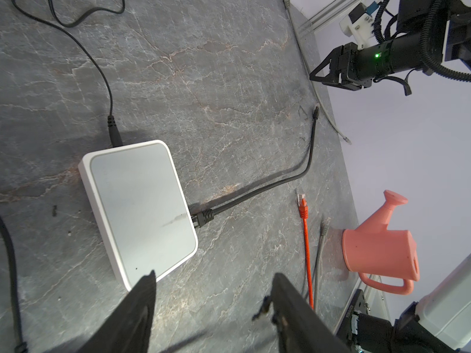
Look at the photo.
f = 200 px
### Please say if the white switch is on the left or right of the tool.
Left

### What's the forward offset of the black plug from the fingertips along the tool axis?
0.10m

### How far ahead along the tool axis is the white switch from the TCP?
0.07m

